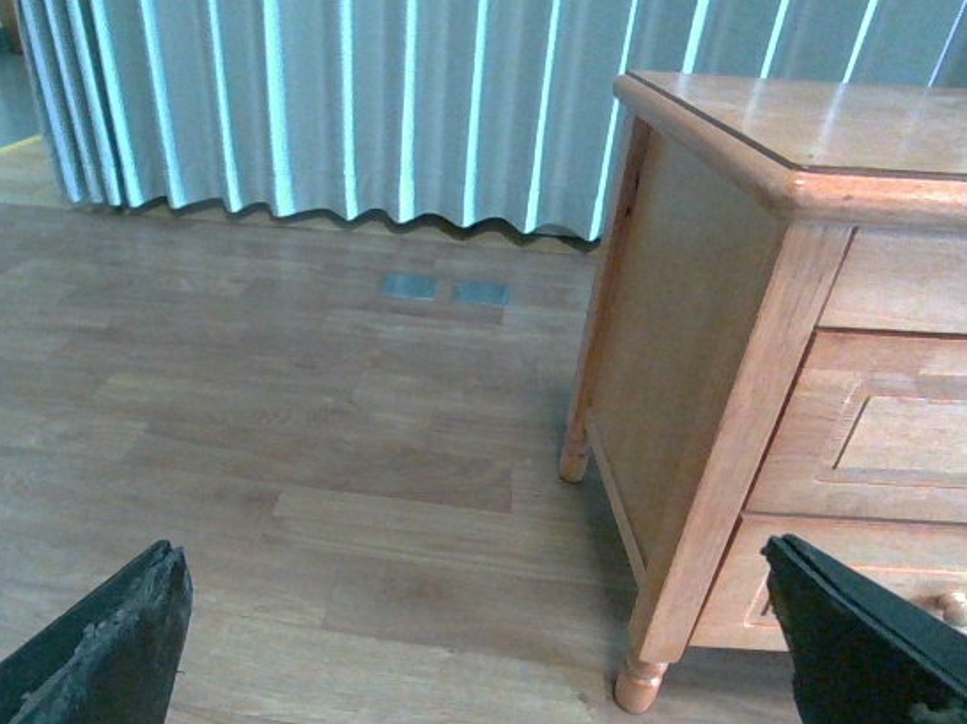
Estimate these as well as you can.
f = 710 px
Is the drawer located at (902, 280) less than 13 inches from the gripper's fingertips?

Nope

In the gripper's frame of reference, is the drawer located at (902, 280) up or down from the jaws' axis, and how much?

Down 2.4 inches

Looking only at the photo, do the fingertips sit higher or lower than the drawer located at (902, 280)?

Lower

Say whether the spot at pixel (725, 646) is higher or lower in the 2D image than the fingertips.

Lower

